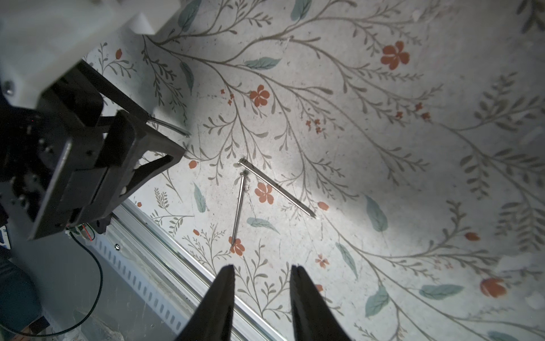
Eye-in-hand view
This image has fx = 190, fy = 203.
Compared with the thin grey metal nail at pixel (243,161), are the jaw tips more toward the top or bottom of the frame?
The jaw tips are closer to the bottom edge than the thin grey metal nail at pixel (243,161).
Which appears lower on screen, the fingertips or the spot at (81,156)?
In the photo, the fingertips appear lower than the spot at (81,156).
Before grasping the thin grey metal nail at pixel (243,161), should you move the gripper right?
no
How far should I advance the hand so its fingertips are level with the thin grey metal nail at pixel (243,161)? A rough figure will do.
0.08 m along the approach axis.
